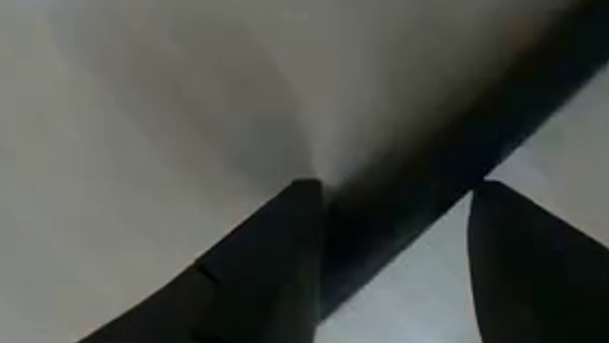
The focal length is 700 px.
what depth is pixel column 236, row 208 at
(in millimetres)
=> 120 mm.
At what distance from the camera does pixel column 601, row 59 appear, in millimetres?
=> 115 mm.
Taking depth into account, what's the distance between pixel column 601, row 59 and pixel column 80, row 124, in millimetres?
=> 86 mm.
From this vantage point, how far off is pixel column 238, row 309, in millimetres?
=> 67 mm.
How much distance separates the camera from pixel column 342, row 33, in millimetres?
=> 109 mm.
Compared with pixel column 420, row 305, is pixel column 210, row 115 closer to the camera?
=> Yes.
Distance of pixel column 80, row 124 from the lens, in millimetres?
=> 110 mm.
Checking: how far is pixel column 420, row 305 from pixel column 236, row 208, in millimetres?
=> 41 mm.
